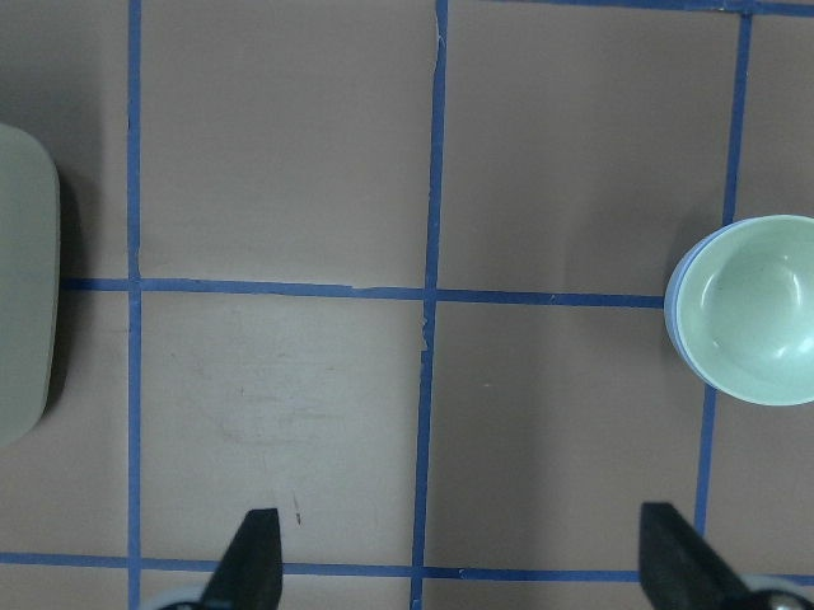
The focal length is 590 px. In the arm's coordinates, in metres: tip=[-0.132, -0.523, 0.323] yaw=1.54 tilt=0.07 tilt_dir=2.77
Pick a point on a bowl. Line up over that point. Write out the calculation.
Bowl: pixel (739, 299)
Spot straight below the gripper: (419, 359)
Gap right in the image ~ 0.262 m
Gap up in the image ~ 0.044 m
Image right, in the arm's axes = (cos(yaw), sin(yaw)) = (cos(1.54), sin(1.54)) = (0.031, 1.000)
Image up, in the arm's axes = (-sin(yaw), cos(yaw)) = (-1.000, 0.031)
Move = gap right * image right + gap up * image up = 0.262 * (0.031, 1.000) + 0.044 * (-1.000, 0.031) = (-0.036, 0.263) m
Goal = tip + move = (-0.132, -0.523) + (-0.036, 0.263) = (-0.168, -0.260) m
Length of the move = sqrt((-0.036)**2 + 0.263**2) = 0.265 m
Lined up to begin with (within 0.02 m)? 0.265 >= 0.02, so no
